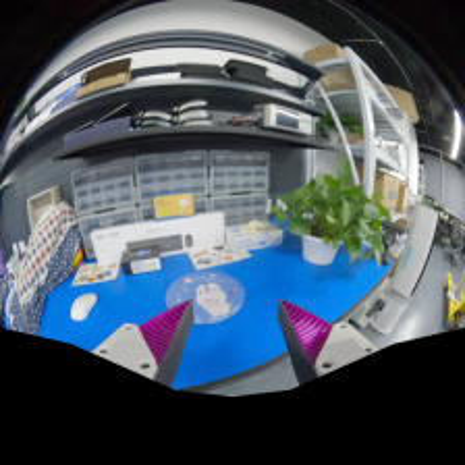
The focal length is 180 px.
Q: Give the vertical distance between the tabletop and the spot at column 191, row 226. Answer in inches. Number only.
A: 4.2
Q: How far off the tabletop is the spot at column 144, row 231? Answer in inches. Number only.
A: 4.4
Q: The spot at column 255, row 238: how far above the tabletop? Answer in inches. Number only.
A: 1.9
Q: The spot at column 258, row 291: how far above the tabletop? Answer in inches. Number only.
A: 0.0
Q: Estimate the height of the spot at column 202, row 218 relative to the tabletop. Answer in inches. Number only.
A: 5.1
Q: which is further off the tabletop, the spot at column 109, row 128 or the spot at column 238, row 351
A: spot at column 109, row 128
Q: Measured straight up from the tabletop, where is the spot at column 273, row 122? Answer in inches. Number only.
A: 18.9
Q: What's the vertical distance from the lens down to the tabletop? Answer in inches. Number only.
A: 13.1
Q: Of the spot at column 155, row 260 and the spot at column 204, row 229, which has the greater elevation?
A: spot at column 204, row 229
